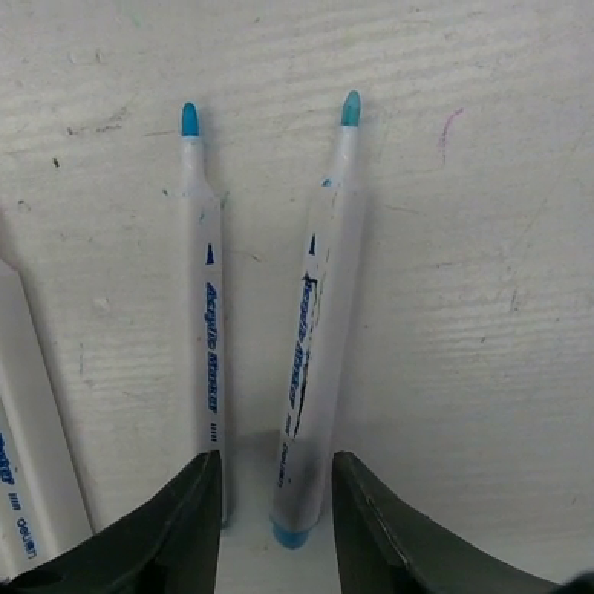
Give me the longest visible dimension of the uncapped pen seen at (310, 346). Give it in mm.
113 millimetres.
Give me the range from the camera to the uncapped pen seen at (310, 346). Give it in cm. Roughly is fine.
14 centimetres.
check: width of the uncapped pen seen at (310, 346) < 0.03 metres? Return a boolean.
True
